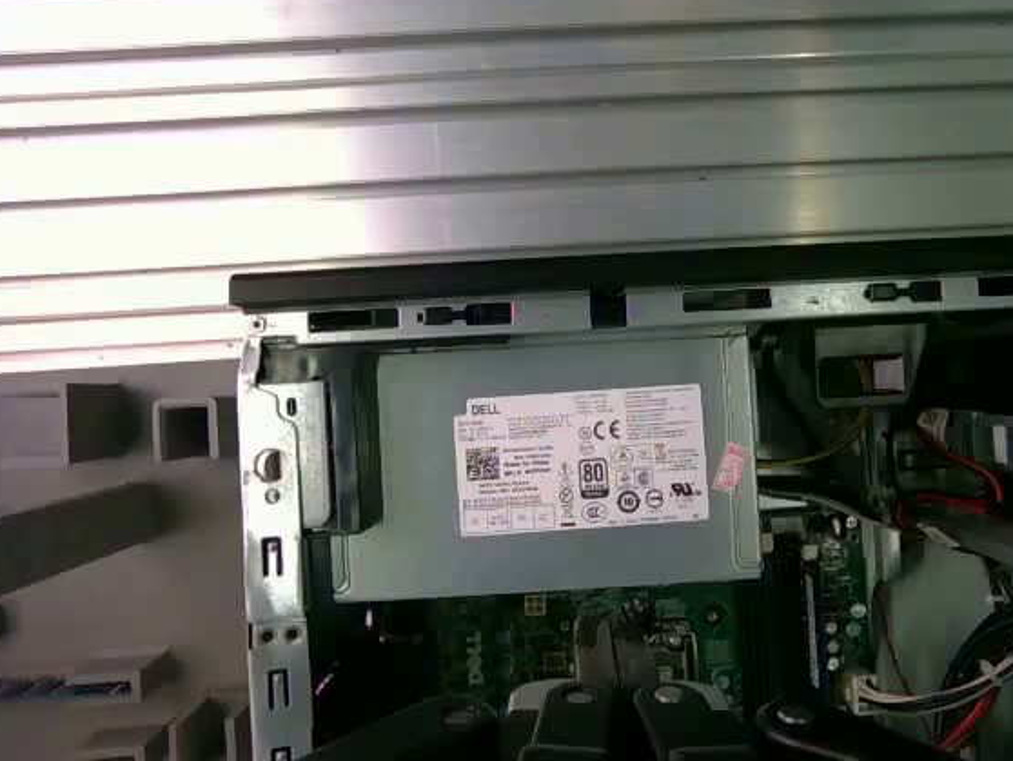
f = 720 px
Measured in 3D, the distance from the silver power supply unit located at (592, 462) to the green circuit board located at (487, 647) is 18.2 cm.
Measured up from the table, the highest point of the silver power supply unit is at 15.6 cm.
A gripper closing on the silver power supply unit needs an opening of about 7.6 cm.
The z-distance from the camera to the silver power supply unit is 22.3 cm.
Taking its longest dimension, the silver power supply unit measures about 11.5 cm.
